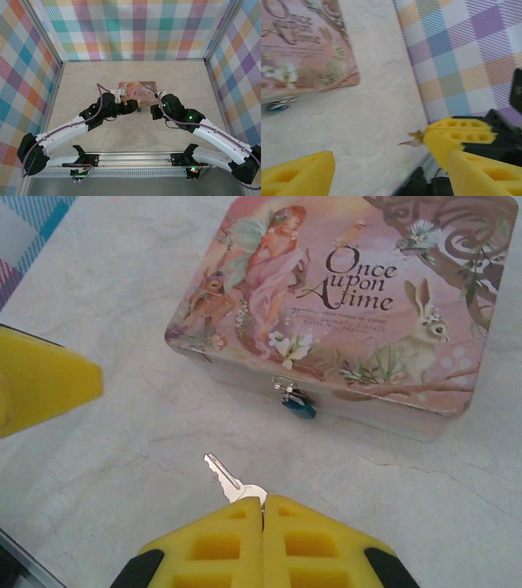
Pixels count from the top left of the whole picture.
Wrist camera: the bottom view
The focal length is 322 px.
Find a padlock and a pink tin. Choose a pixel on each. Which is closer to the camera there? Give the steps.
Padlock: at (298, 405), depth: about 27.7 cm
Pink tin: at (343, 302), depth: about 24.5 cm
Depths: 24.5 < 27.7
Answer: pink tin
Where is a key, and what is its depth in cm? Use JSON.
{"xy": [230, 481], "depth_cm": 31.3}
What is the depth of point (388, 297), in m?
0.234
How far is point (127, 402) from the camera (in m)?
0.390
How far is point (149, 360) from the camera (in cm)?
40.1
